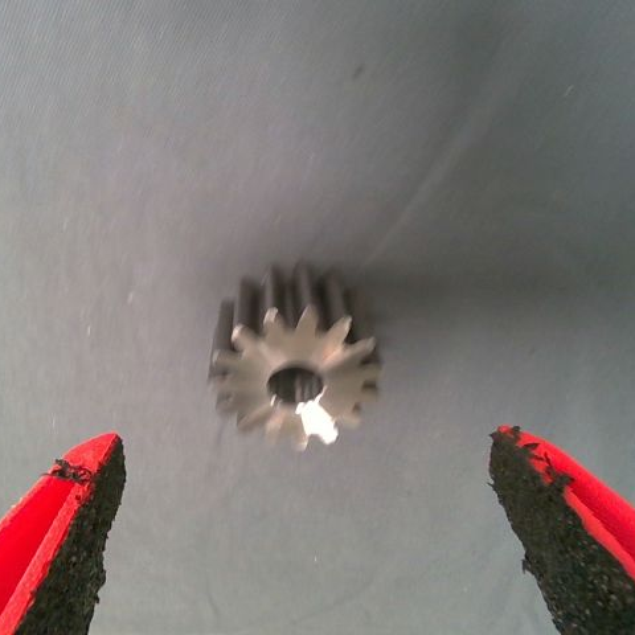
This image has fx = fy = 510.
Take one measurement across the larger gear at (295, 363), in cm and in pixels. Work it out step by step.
Actual size ≈ 5.2 cm
Endpoints: (278, 436), (317, 272)
Apparent size = √((317 − 278)² + (436 − 272)²) = 169 px
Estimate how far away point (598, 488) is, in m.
0.077
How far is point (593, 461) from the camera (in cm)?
20.4
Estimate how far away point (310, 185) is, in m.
0.146
